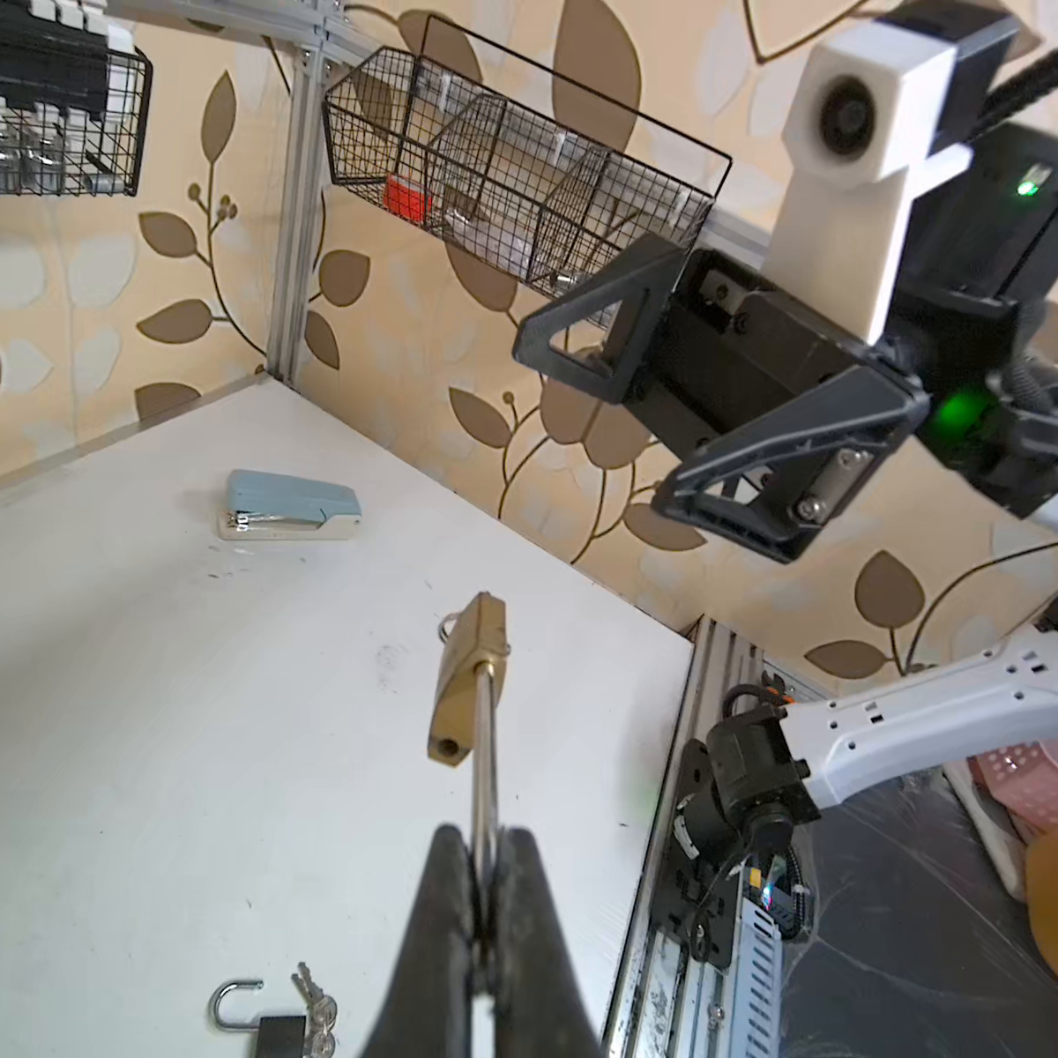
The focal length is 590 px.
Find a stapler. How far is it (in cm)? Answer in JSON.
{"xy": [274, 504], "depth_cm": 62.7}
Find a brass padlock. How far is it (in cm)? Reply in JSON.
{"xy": [474, 644], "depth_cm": 13.0}
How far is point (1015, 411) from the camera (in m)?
0.250
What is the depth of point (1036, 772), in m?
0.665
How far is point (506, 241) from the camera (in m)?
0.585
